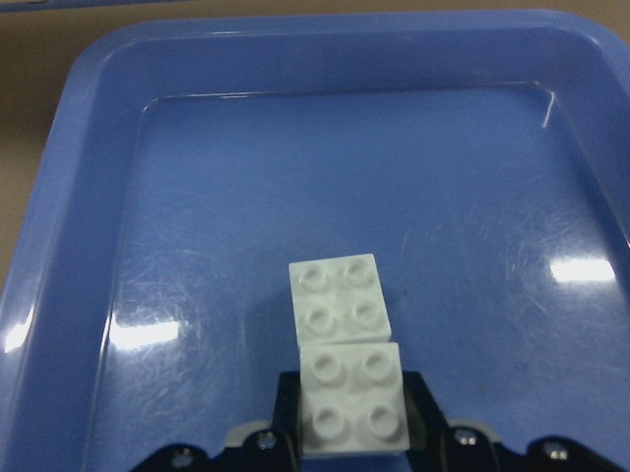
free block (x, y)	<338, 300>
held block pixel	<352, 404>
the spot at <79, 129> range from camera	19.3 centimetres
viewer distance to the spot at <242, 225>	20.1 centimetres
